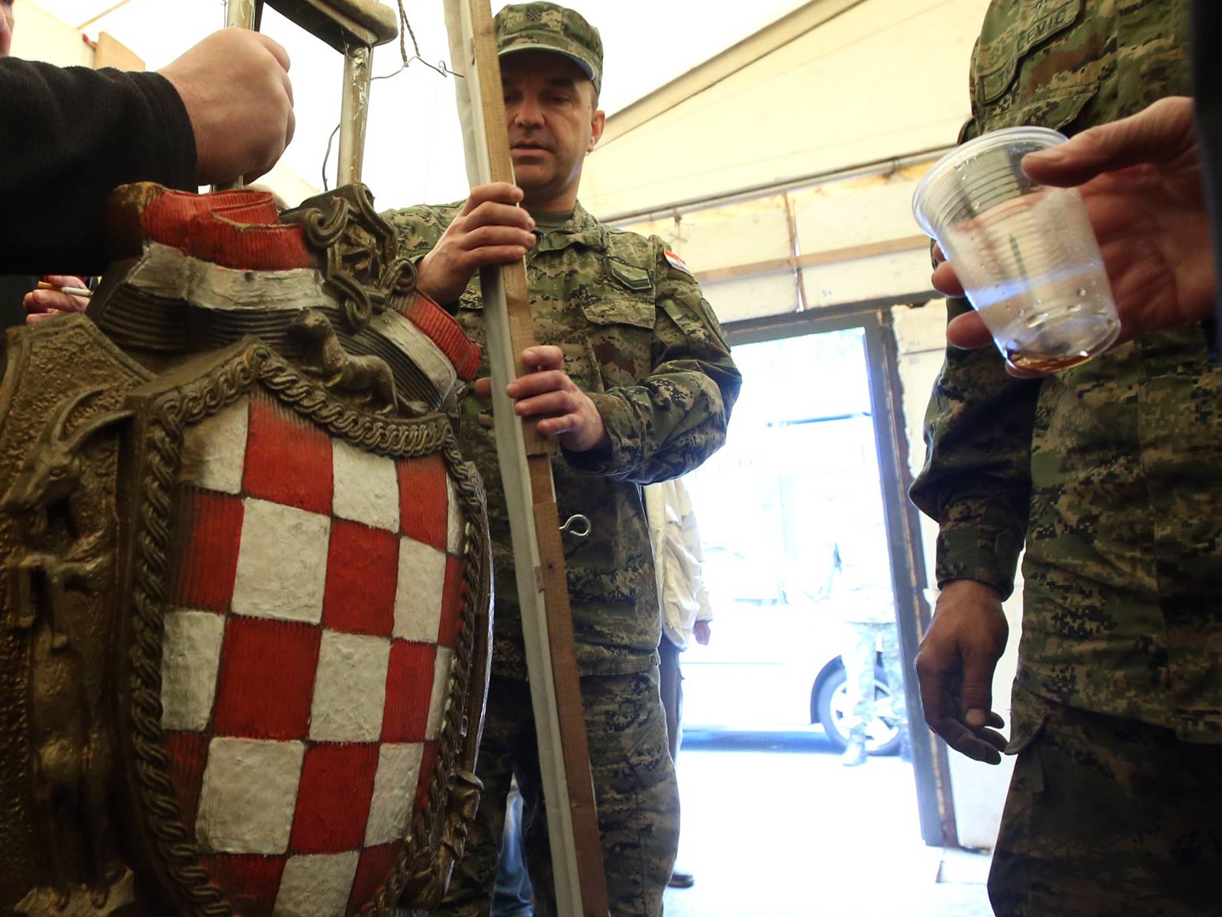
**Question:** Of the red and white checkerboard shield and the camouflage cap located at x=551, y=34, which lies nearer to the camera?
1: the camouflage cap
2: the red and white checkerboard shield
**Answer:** 2

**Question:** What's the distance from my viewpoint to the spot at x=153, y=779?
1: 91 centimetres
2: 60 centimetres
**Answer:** 1

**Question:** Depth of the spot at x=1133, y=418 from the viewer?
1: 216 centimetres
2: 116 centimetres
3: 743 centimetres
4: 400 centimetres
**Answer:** 2

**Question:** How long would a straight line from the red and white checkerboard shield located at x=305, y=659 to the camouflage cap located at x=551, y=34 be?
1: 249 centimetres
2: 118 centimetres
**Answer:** 2

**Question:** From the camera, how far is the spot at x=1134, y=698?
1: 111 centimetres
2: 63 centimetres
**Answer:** 1

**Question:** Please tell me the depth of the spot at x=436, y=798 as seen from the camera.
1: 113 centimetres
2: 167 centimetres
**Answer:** 1

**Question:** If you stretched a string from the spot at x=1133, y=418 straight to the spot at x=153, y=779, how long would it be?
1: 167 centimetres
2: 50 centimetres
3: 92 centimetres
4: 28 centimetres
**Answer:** 3

